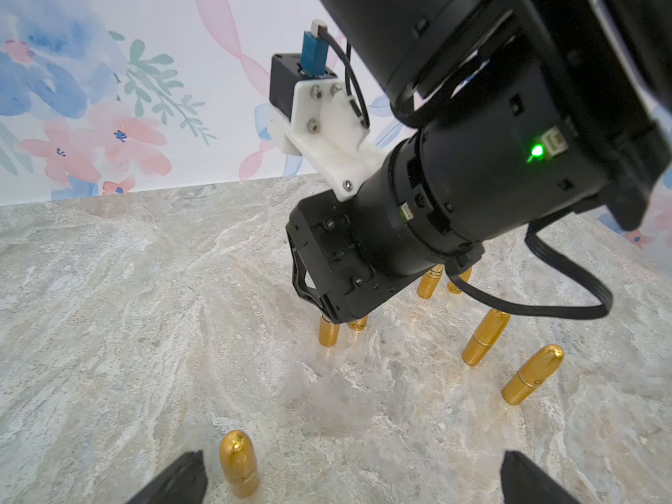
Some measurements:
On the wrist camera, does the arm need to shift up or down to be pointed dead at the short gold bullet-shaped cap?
That's a move down.
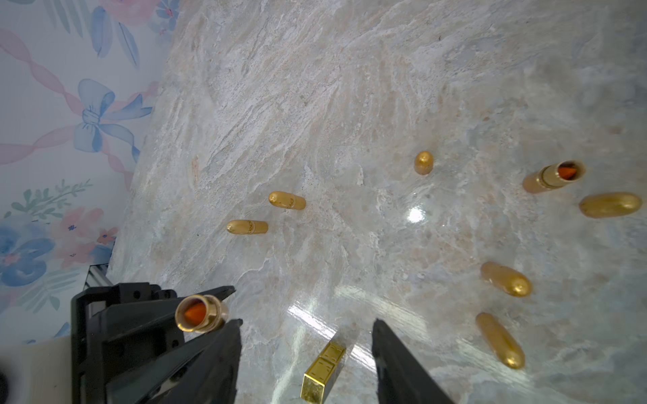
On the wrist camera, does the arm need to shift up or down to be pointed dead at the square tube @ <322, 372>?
That's a move down.
